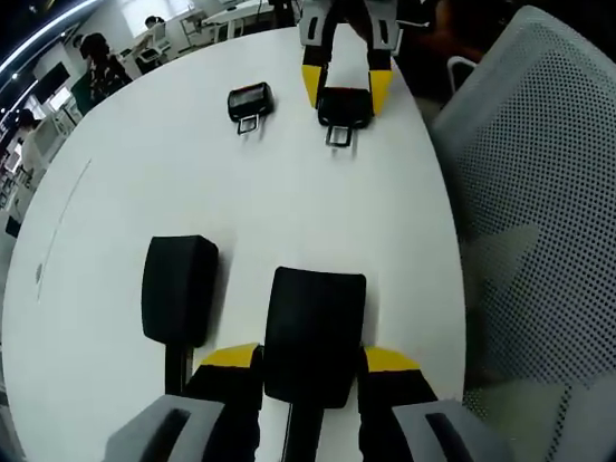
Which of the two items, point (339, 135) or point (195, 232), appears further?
point (339, 135)

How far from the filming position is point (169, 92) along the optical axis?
1.148 feet

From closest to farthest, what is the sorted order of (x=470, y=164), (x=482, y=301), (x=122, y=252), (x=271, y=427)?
(x=271, y=427), (x=482, y=301), (x=470, y=164), (x=122, y=252)

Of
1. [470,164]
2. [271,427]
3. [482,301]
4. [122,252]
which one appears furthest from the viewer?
[122,252]

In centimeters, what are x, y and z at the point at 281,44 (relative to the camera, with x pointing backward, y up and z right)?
(-36.6, 37.8, -5.3)

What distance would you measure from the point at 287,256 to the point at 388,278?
0.225 ft

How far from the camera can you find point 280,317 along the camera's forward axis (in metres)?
0.106

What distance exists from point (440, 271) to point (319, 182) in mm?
111

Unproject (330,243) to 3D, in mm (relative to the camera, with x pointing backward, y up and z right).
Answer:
(-158, -9, 15)

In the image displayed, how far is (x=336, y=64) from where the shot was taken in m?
0.283

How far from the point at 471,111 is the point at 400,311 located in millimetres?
177

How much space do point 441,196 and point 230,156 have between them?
0.192 metres

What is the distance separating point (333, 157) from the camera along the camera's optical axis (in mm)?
193

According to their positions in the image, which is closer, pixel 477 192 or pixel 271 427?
pixel 271 427

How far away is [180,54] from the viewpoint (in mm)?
2351

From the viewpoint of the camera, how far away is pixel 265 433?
0.106 m

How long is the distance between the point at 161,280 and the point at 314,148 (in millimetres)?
161

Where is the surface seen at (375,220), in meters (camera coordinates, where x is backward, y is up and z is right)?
(-0.162, 0.007, 0.047)

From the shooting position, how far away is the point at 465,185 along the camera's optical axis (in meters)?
0.168

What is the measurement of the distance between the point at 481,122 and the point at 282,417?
26.1 centimetres

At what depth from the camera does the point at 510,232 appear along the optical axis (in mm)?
121

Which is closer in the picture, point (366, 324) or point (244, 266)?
point (366, 324)

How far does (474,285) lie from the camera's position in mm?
149
